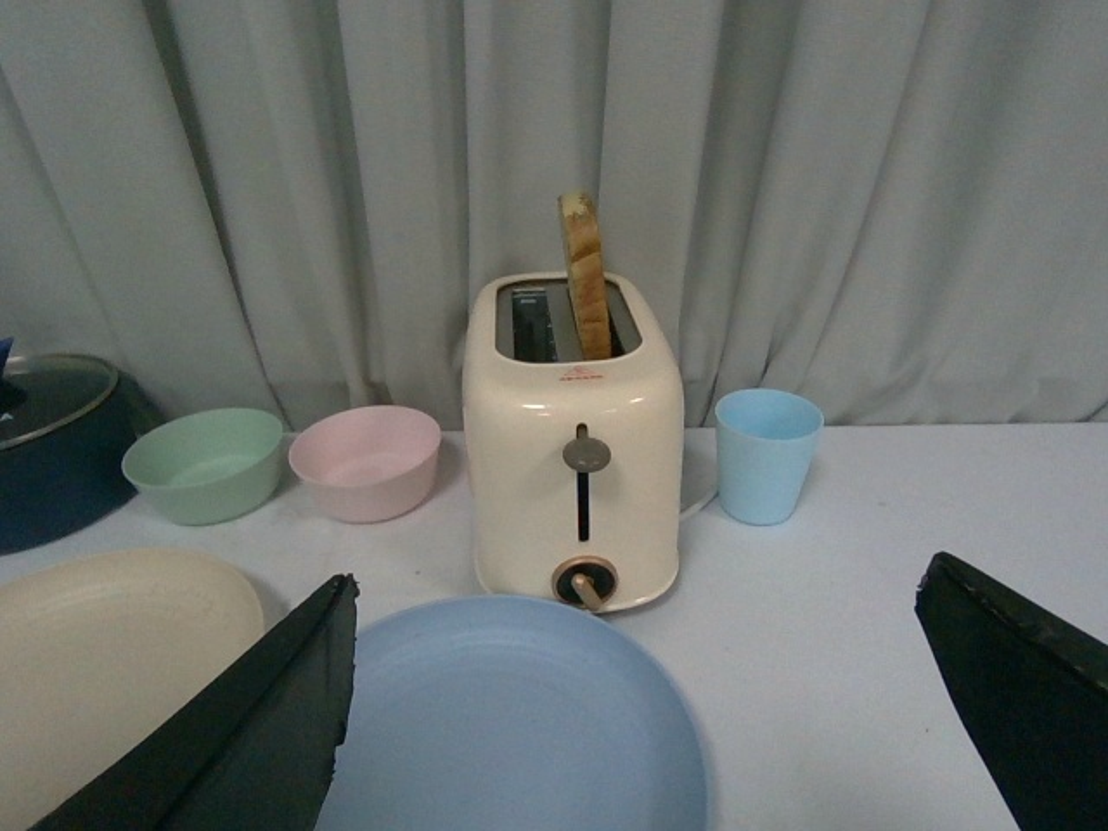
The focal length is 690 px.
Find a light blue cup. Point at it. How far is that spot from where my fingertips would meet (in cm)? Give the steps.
Where the fingertips would meet: pixel (609, 578), depth ≈ 10.0 cm
Light blue cup: pixel (764, 492), depth ≈ 49.6 cm
Ahead = object depth - fingertip depth = 49.6 - 10.0 = 39.6 cm
Right of the fingertips ≈ 14.3 cm
Down from the fingertips ≈ 2.7 cm
Distance = √(ahead² + right² + down²) = √(39.6² + 14.3² + 2.7²) = 42.2 cm
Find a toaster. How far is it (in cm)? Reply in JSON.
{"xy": [575, 442], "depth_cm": 35.1}
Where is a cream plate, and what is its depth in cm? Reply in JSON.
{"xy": [116, 636], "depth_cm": 42.6}
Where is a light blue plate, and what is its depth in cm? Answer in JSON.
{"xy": [506, 710], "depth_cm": 37.2}
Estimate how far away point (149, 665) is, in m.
0.405
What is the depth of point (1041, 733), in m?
0.076
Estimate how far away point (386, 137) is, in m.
0.463
